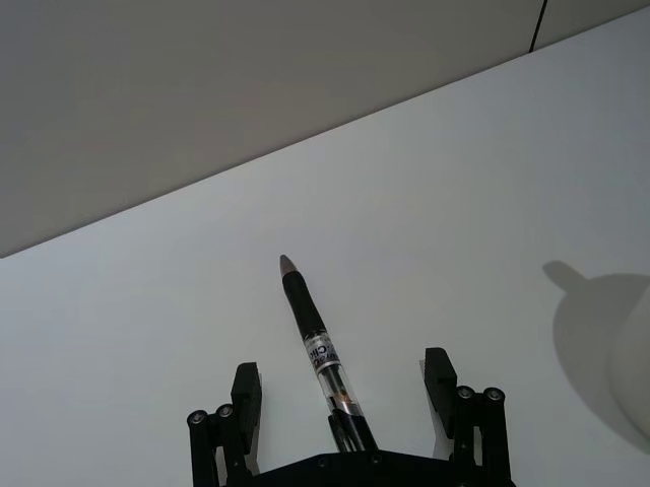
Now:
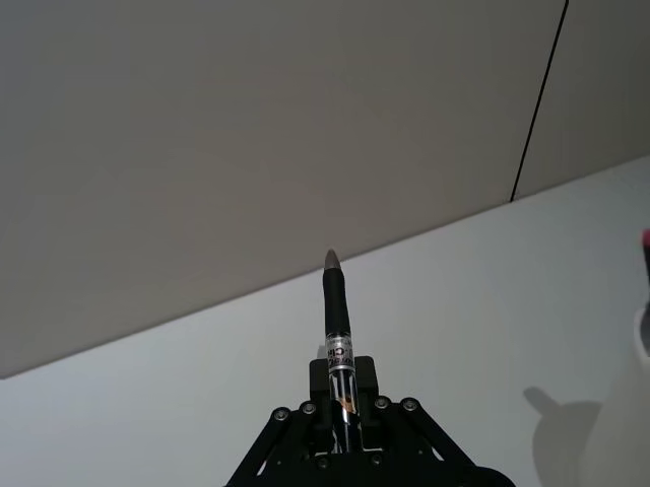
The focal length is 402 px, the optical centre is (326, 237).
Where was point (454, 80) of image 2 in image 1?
out of view
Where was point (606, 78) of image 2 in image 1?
out of view
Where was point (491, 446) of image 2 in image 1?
[503, 329]
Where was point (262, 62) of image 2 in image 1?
out of view
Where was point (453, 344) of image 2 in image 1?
[458, 218]
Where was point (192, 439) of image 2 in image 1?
[142, 340]
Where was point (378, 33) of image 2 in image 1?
out of view
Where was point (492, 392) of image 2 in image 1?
[505, 269]
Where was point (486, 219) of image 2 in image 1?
[499, 76]
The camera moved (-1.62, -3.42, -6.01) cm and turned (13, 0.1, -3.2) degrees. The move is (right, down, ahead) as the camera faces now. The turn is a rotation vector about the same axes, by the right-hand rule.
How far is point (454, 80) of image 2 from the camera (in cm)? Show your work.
Same point in image 1: out of view, so can't triangulate
Depth by eye ~ 34.4 cm
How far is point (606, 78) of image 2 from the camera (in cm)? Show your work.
Same point in image 1: out of view, so can't triangulate
Depth by eye ~ 44.0 cm
